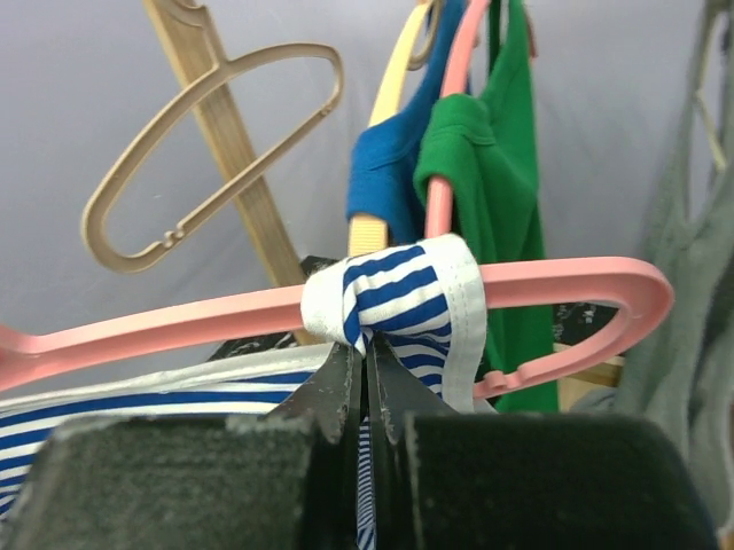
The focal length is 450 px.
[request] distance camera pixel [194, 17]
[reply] 0.404 metres, roughly.
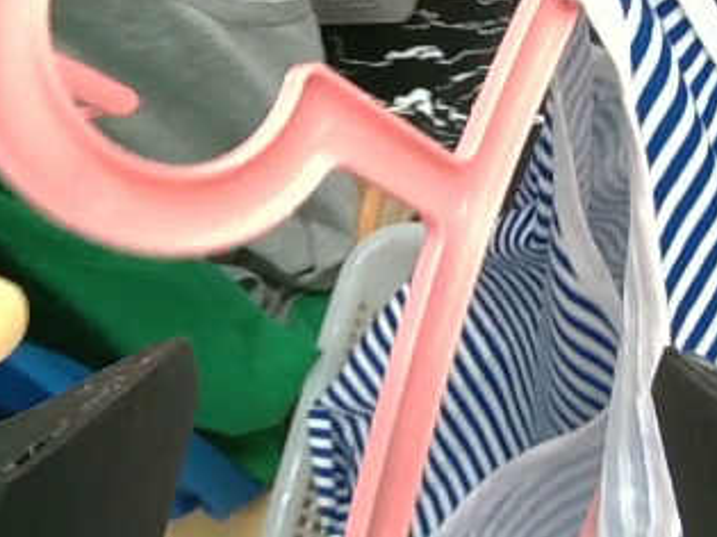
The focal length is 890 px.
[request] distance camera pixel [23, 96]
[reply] 0.143 metres, roughly.
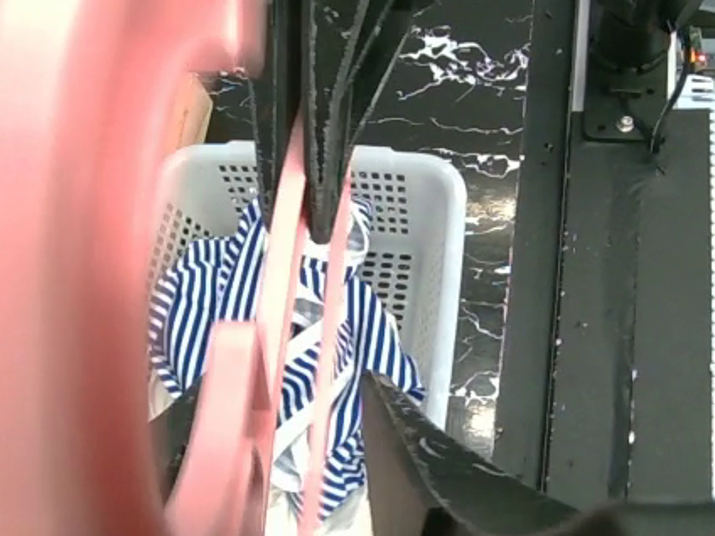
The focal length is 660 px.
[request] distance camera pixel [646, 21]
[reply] 0.549 metres, roughly.
